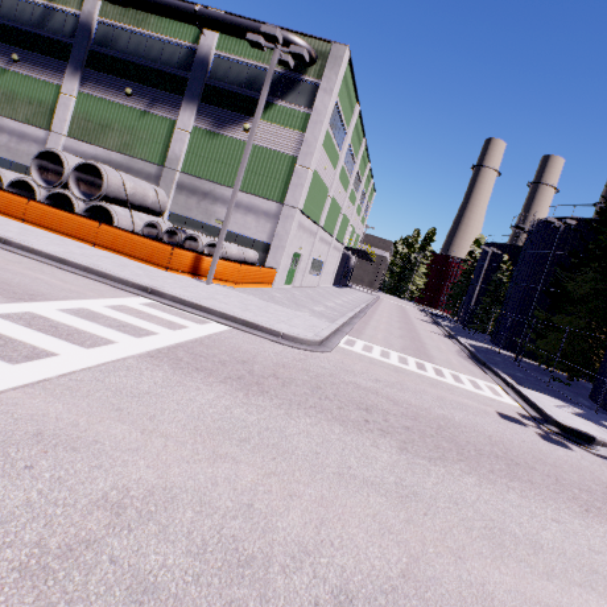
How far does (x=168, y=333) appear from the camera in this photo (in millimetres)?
9962

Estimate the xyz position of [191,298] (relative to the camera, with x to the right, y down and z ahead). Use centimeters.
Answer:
(-335, -14, 1346)

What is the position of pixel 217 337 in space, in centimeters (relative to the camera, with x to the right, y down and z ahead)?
(-210, 84, 1090)

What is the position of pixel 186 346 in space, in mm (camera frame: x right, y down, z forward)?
(-2435, 915, 9354)

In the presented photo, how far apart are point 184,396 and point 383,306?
130ft

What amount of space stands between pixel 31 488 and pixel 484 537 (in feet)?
15.8

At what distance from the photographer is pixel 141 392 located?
6.43 m

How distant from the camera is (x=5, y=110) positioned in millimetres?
29991

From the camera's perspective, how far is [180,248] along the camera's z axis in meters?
18.0

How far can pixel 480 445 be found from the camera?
27.4ft

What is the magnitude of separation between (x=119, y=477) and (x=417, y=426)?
582cm

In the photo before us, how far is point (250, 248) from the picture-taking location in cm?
2600

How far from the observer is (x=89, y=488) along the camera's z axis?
4076 mm

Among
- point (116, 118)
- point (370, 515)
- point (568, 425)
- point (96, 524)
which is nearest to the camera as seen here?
point (96, 524)

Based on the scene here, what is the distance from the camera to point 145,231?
22.0 m

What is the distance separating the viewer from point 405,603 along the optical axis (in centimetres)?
359

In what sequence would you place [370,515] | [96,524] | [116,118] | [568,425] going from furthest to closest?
1. [116,118]
2. [568,425]
3. [370,515]
4. [96,524]

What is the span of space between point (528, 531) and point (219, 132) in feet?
88.1

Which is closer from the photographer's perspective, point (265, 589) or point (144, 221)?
point (265, 589)

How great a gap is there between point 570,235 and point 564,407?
77.1 ft

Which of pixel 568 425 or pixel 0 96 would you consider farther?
pixel 0 96

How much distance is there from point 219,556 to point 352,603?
1173 millimetres

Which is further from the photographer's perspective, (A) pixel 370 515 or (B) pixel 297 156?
(B) pixel 297 156
